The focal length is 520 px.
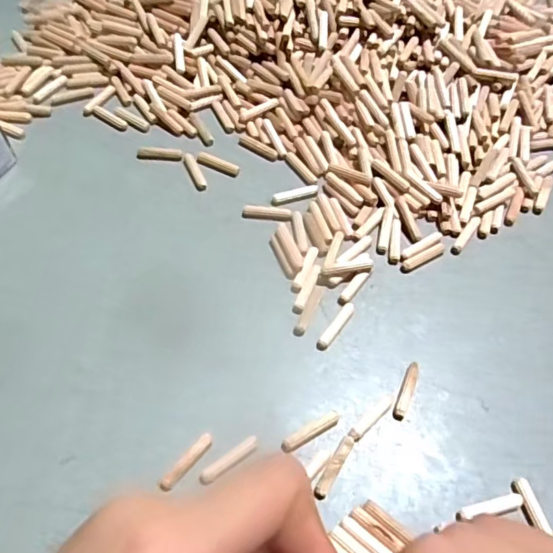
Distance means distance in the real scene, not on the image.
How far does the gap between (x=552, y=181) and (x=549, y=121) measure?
53mm

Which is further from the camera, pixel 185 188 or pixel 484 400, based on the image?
pixel 185 188

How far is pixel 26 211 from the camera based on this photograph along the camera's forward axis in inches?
12.65

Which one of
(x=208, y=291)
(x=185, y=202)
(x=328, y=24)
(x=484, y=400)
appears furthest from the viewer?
(x=328, y=24)

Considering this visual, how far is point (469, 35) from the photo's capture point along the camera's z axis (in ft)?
1.196

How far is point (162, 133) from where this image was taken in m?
0.356

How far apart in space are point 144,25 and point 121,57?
0.031 m

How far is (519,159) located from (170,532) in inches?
11.93

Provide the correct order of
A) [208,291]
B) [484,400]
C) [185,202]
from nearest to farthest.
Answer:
[484,400] < [208,291] < [185,202]

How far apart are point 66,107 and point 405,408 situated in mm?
299

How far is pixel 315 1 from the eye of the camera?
0.366 metres

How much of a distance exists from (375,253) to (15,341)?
0.203 m

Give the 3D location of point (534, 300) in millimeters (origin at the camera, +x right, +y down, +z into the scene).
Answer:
(144, 13, 293)

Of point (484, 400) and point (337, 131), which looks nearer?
point (484, 400)

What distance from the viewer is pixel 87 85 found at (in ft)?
1.227

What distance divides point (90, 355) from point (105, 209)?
98mm

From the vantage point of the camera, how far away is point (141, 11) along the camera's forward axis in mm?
388

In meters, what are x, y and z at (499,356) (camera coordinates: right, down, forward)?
(0.118, 0.042, 0.275)

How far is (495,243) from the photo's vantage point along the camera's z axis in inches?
12.32

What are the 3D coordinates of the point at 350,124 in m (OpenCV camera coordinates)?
(0.049, -0.099, 0.342)

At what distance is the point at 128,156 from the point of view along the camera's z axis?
1.130ft

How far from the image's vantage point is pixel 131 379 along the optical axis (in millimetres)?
266

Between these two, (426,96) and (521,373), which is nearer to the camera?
(521,373)
